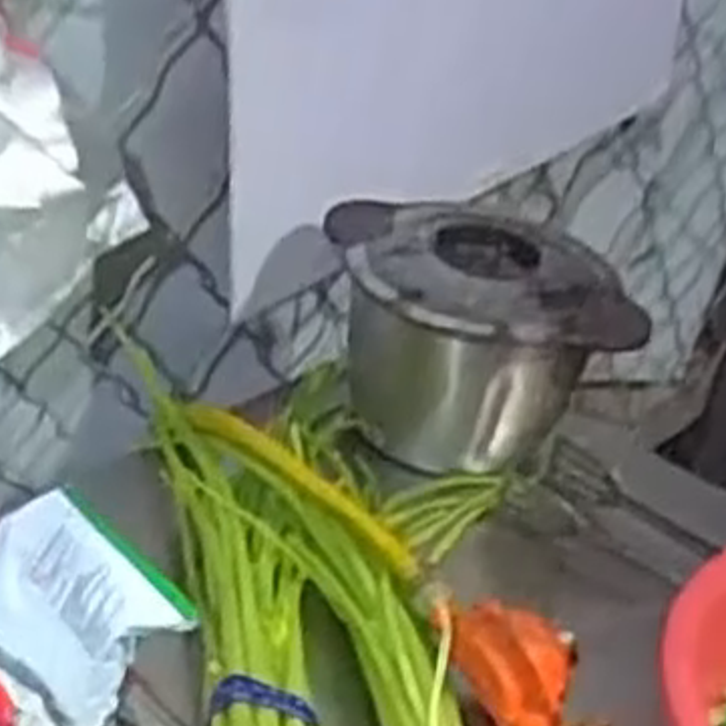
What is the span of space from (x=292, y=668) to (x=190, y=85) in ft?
1.580

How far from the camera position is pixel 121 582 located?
746 mm

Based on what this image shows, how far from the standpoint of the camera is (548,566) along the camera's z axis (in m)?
1.002

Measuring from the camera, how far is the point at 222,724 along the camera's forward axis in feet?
2.333

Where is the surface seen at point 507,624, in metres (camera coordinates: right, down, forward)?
(0.079, 0.144, 0.813)

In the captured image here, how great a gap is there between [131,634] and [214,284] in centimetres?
51.5

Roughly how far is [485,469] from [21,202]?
36.8cm

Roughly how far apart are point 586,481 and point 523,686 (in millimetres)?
247

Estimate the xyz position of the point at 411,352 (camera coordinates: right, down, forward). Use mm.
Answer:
(31, -5, 1003)

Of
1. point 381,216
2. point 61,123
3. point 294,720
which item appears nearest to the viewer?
point 294,720

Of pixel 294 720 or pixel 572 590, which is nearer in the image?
pixel 294 720

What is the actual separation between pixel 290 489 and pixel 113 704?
9.00 inches

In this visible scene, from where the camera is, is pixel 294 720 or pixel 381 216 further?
pixel 381 216

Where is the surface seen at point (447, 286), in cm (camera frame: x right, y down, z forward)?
(5.4, -4.8, 100.1)

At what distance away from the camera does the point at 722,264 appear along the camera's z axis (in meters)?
1.799

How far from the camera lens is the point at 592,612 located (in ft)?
3.258

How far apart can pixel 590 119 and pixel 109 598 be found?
1804 mm

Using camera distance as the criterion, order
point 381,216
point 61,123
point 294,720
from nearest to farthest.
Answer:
1. point 294,720
2. point 61,123
3. point 381,216

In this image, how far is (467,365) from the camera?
996mm

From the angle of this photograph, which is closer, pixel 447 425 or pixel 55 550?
pixel 55 550

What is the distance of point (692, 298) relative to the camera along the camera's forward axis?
181.3 centimetres

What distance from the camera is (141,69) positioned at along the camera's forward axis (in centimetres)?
111.8

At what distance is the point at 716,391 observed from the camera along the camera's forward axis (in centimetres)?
189.8
